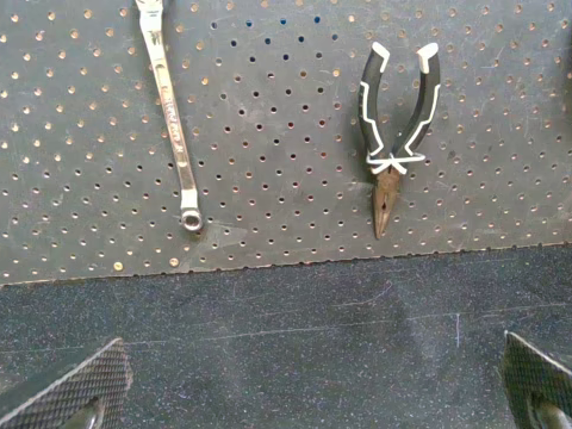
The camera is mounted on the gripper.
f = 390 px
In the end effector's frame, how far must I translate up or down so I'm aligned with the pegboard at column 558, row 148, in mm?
24 mm down
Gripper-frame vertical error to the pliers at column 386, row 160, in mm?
25 mm down
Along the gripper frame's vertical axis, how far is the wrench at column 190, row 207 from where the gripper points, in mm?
70 mm down
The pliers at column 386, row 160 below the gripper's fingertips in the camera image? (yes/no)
No
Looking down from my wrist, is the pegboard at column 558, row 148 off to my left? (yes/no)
No
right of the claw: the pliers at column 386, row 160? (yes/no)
Yes
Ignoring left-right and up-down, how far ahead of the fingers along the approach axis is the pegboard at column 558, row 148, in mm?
Approx. 273 mm
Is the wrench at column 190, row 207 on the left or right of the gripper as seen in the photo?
Left
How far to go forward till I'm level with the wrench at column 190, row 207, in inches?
Approx. 8.9 in
